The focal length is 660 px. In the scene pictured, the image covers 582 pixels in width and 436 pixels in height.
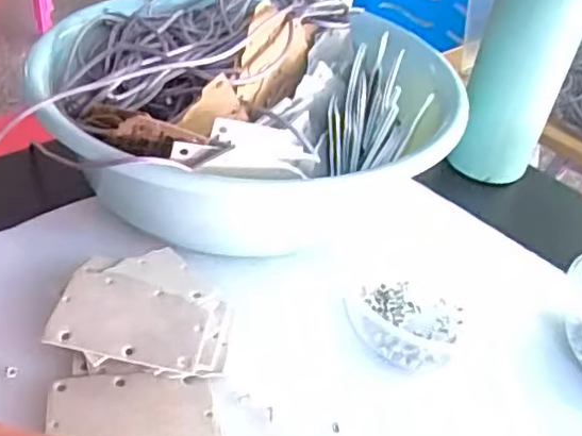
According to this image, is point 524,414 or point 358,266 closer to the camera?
point 524,414

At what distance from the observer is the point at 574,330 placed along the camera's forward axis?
43.2cm

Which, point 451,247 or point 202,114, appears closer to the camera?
point 202,114

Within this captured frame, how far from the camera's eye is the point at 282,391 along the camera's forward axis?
37.0cm

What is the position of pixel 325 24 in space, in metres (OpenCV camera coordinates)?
(0.026, -0.151, 0.516)

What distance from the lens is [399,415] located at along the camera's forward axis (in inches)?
14.70

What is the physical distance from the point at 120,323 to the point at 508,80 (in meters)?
0.35

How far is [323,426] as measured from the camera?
1.178 feet

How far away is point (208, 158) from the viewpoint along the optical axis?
14.37 inches

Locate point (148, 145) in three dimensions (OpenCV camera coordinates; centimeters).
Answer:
(-8.4, -4.3, 38.2)

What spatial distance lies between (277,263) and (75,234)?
139 mm

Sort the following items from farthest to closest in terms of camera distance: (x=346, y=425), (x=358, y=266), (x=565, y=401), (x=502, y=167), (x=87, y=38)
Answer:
(x=502, y=167)
(x=87, y=38)
(x=358, y=266)
(x=565, y=401)
(x=346, y=425)

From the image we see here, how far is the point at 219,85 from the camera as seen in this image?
38.0 centimetres

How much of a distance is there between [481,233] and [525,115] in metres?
0.11

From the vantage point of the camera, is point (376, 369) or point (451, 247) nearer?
point (376, 369)

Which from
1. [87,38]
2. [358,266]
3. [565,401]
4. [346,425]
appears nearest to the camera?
[346,425]

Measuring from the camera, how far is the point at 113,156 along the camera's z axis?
1.180ft

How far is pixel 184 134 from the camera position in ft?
1.18

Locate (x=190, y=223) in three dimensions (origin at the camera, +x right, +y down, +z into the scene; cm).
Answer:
(-6.3, 0.4, 41.0)

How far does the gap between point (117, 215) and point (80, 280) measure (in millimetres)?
77

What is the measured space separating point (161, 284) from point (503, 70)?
1.035 feet

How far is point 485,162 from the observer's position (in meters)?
0.56
